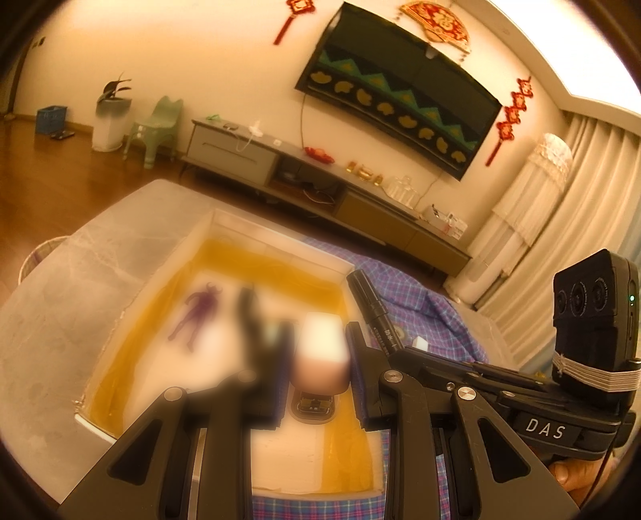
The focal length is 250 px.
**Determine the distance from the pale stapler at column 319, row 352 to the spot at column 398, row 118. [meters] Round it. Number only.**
1.79

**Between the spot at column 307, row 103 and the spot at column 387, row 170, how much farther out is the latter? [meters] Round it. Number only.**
0.27

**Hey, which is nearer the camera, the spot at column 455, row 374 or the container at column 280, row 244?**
spot at column 455, row 374

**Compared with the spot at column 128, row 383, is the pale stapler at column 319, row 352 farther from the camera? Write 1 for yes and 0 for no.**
0

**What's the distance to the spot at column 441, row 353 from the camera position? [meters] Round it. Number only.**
0.50

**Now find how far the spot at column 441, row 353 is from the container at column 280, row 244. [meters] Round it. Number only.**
0.44

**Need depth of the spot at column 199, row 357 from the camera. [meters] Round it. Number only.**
0.27

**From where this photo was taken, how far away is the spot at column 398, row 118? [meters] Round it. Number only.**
1.43

